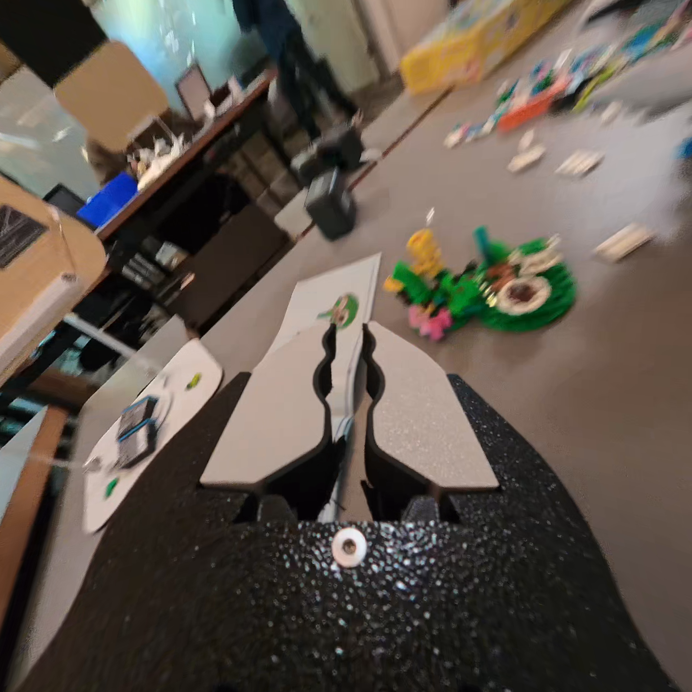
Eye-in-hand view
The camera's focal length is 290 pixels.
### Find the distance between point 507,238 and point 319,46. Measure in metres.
5.57 m.

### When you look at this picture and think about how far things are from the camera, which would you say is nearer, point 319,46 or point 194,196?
Point 194,196.

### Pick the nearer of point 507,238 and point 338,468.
Point 338,468.

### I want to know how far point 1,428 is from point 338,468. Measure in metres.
2.11 m.

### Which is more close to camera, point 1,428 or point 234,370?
Point 234,370.

